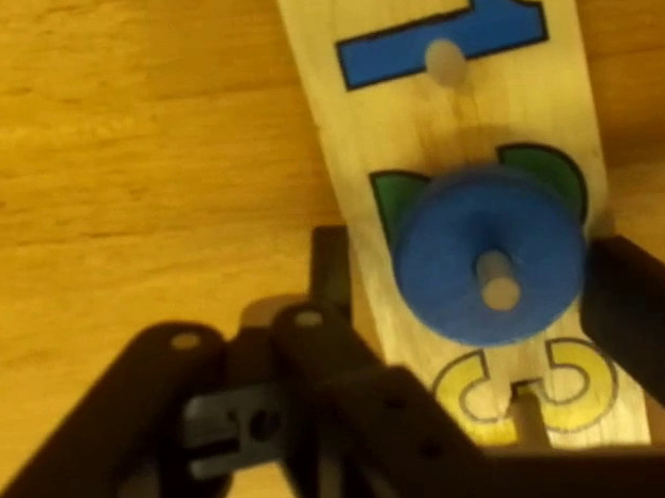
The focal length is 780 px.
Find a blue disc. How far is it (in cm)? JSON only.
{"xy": [488, 209], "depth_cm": 15.0}
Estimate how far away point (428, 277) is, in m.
0.155
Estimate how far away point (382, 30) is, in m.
0.155
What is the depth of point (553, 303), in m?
0.154
